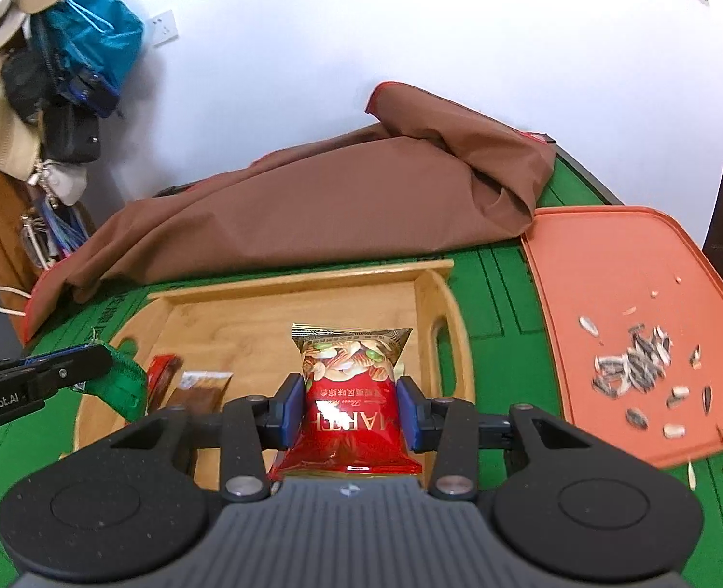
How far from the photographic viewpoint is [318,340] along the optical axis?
15.3 cm

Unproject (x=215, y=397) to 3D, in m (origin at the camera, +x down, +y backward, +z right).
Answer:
(0.089, -0.283, -0.126)

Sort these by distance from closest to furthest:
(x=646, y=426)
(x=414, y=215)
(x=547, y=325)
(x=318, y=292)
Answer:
(x=646, y=426) < (x=547, y=325) < (x=318, y=292) < (x=414, y=215)

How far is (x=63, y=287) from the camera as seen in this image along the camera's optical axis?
435 mm

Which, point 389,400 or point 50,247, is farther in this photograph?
point 50,247

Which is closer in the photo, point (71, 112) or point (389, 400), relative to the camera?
point (389, 400)

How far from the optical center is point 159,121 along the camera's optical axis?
2.767ft

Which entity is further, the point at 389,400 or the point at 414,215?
the point at 414,215

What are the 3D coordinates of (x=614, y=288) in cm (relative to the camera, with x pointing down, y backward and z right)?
(-0.6, -31.6, 27.1)

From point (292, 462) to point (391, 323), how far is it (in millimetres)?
224

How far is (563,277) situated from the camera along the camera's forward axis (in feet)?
1.138

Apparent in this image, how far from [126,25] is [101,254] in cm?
63.9

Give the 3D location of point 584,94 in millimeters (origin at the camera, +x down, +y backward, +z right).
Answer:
(-515, -698, 585)

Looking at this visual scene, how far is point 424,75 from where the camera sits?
74.1 centimetres

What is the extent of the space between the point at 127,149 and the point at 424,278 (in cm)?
106.7

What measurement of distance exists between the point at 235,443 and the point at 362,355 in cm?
8.2

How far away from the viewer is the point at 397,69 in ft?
2.421

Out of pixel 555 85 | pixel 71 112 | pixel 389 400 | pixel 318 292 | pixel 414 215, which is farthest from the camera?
pixel 555 85

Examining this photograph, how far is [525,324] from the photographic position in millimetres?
316

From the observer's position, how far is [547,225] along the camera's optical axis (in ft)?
1.379

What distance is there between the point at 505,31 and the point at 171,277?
87.8cm

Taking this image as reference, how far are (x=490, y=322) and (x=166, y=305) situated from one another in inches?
14.89

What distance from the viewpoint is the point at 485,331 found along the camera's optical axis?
32.1 centimetres
